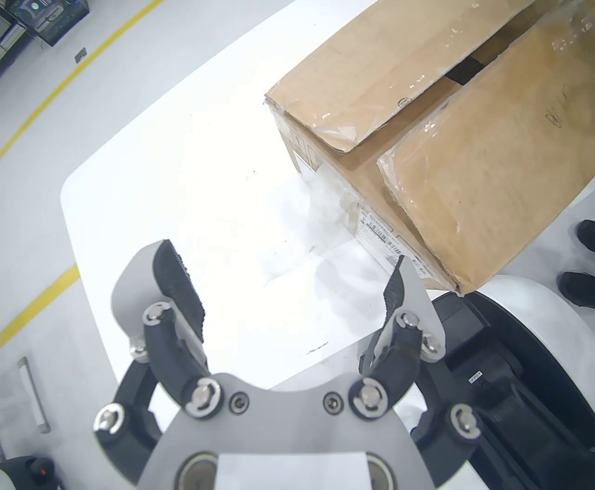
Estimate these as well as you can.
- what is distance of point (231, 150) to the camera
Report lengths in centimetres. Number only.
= 39.7
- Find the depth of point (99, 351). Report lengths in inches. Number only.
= 44.0
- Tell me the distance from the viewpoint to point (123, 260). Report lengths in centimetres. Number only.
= 41.7
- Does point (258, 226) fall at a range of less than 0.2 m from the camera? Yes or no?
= No.
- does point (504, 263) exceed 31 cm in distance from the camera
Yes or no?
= No.
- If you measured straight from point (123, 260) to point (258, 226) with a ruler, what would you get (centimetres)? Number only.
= 28.0
